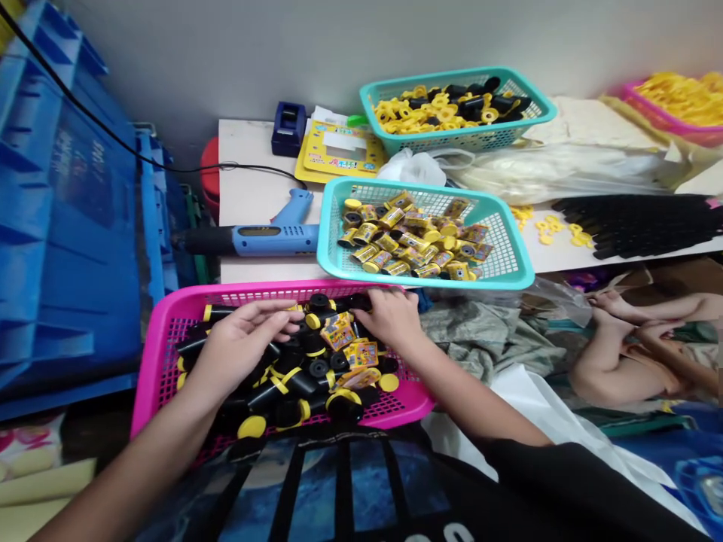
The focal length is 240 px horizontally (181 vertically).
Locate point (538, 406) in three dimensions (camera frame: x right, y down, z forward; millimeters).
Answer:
(362, 369, 498)

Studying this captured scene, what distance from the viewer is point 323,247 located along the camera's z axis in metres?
0.346

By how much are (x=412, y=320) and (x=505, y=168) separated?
48.6cm

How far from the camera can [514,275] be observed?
404mm

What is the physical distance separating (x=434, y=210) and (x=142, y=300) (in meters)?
0.560

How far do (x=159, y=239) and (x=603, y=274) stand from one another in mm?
1146

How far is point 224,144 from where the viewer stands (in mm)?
520

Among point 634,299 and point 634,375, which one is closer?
point 634,375

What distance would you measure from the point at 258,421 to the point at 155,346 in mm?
170

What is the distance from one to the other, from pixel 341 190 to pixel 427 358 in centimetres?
38.7

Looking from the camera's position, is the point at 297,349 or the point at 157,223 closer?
the point at 297,349

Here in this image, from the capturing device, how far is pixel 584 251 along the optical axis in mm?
593

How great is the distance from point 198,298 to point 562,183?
0.789 meters

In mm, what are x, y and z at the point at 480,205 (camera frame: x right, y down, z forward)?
(240, -177, 497)

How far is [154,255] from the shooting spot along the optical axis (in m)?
0.375

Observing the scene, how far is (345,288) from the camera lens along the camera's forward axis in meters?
0.390

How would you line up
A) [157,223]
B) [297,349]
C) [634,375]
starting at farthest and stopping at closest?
[634,375], [157,223], [297,349]

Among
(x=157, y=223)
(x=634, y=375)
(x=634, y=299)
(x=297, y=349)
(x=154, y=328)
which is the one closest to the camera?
(x=154, y=328)

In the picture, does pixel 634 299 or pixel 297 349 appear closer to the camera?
pixel 297 349

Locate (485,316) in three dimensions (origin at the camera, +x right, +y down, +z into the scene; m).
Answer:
(0.312, 0.155, 0.616)

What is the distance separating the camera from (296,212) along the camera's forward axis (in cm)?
43.2

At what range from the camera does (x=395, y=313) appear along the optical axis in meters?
0.339

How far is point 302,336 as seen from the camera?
0.362 m
